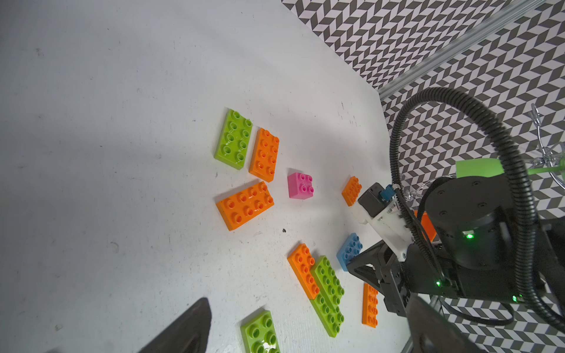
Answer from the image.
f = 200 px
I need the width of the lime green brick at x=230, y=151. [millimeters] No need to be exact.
31
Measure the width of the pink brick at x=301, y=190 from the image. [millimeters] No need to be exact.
35
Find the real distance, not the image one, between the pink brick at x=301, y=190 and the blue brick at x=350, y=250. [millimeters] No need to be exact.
151
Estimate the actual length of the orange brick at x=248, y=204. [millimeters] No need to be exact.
62
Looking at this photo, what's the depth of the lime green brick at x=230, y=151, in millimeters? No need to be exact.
222
